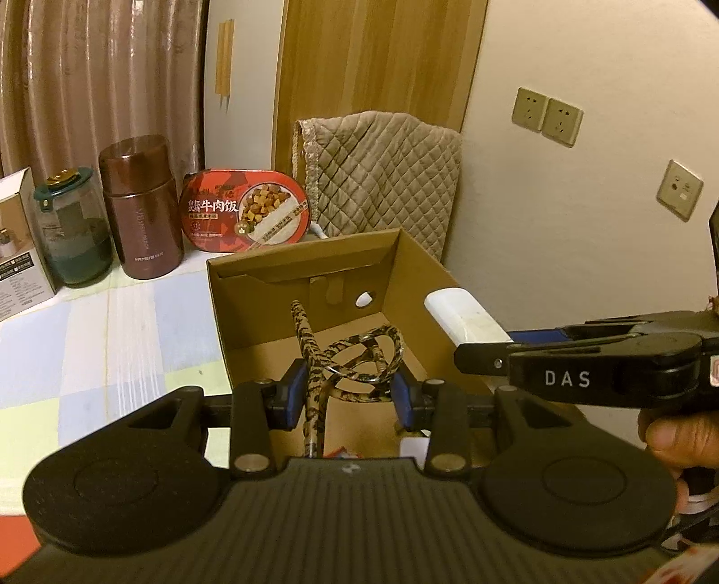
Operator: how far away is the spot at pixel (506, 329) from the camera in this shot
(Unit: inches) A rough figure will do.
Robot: about 33 in
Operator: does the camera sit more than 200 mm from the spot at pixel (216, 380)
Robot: yes
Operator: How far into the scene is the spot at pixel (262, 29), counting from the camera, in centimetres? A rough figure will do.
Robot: about 49 cm
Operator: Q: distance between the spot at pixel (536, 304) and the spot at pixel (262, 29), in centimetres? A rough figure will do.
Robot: about 87 cm
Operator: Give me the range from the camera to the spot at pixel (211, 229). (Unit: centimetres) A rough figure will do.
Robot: about 49 cm
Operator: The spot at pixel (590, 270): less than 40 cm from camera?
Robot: no
